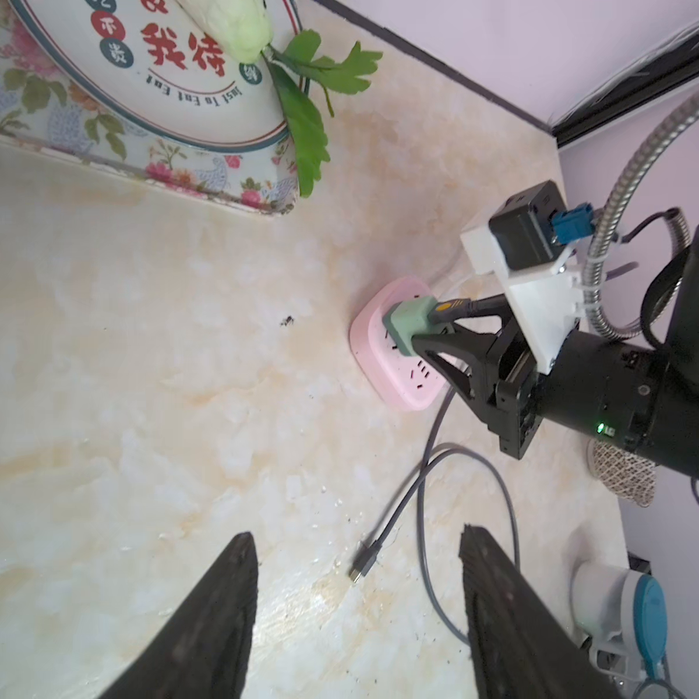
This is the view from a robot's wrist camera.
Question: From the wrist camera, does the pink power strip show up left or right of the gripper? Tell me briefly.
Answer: Confirmed: right.

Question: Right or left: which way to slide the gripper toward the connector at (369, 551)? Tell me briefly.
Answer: My answer: right.

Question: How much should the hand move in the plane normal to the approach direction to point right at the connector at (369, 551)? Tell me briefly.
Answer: Move 1.1 centimetres right and 20.2 centimetres down.

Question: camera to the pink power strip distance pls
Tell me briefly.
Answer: Maybe 33.4 centimetres.

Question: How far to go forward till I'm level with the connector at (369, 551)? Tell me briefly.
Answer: Around 14.6 centimetres forward.

